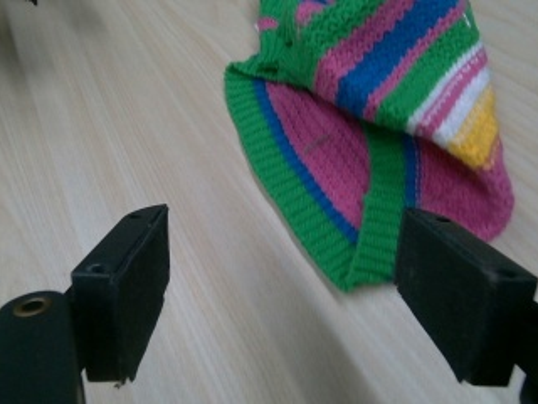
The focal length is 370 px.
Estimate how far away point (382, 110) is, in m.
0.148
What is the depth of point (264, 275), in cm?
16.1
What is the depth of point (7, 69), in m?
0.259
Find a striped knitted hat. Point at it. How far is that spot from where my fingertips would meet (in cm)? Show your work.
Where the fingertips would meet: at (275, 223), depth ≈ 11.2 cm
Striped knitted hat: at (358, 95), depth ≈ 15.2 cm
Ahead = object depth - fingertip depth = 15.2 - 11.2 = 4.0 cm
Right of the fingertips ≈ 3.8 cm
Down from the fingertips ≈ -5.1 cm
Straight-line distance = √(ahead² + right² + down²) = √(4.0² + 3.8² + (-5.1)²) = 7.5 cm
